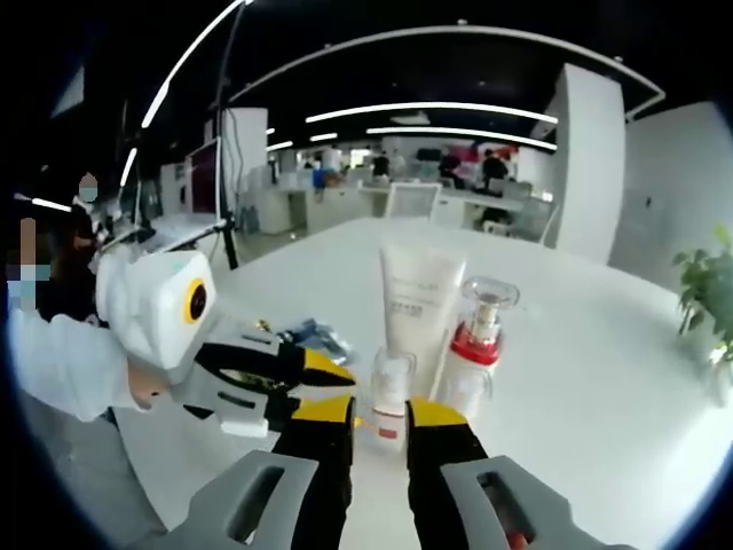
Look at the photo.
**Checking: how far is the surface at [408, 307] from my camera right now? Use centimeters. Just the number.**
17.3

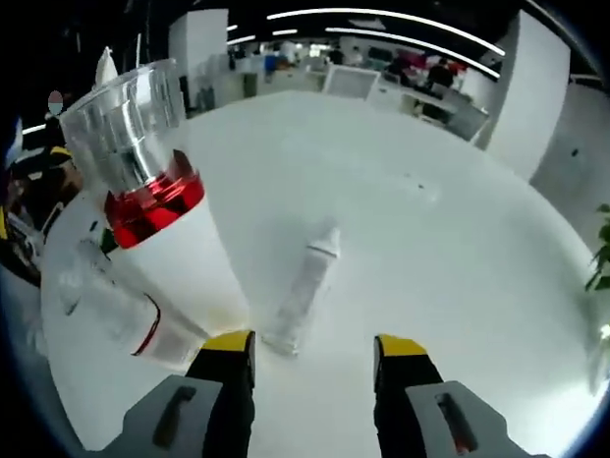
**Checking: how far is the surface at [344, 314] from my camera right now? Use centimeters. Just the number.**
15.6

